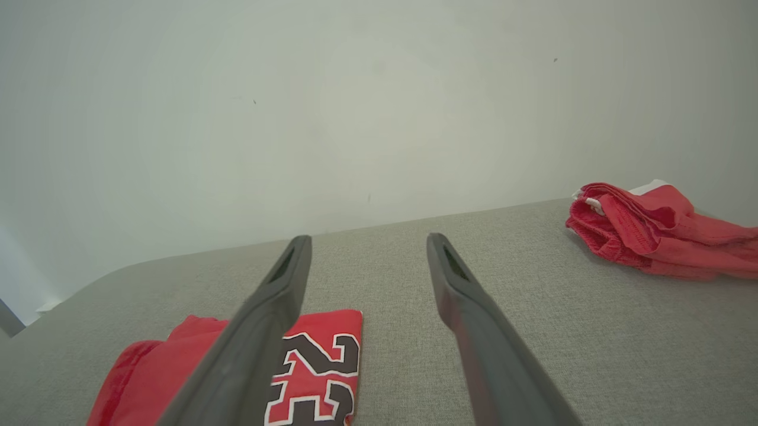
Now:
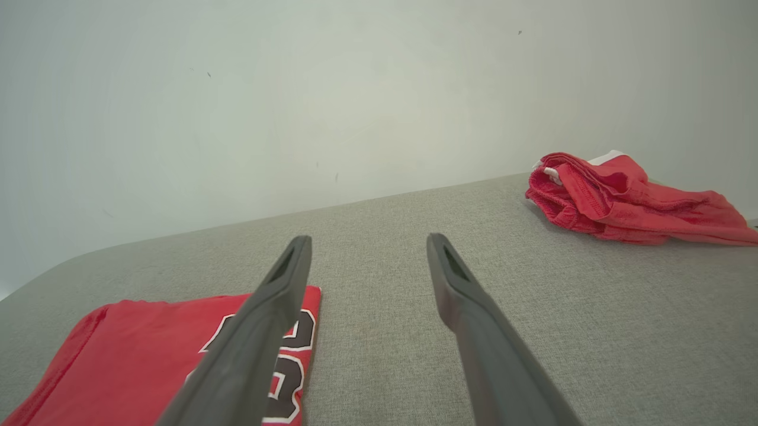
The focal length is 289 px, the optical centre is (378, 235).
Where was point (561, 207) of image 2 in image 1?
[605, 239]
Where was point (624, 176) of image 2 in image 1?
[672, 211]
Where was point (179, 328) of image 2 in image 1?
hidden
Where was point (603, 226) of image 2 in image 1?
[649, 260]
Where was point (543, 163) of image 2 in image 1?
[584, 192]
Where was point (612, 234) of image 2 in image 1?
[659, 269]
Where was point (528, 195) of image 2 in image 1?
[569, 224]
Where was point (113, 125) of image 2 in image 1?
[166, 147]
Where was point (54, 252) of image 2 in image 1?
[102, 261]
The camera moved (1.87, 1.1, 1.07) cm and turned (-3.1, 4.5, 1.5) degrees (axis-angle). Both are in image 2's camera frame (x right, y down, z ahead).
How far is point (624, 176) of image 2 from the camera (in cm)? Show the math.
Same point in image 1: (672, 211)
Lens distortion: too large to triangulate
Depth ≈ 24.3 cm
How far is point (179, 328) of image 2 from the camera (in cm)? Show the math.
Same point in image 1: hidden, so can't triangulate
Depth ≈ 22.9 cm
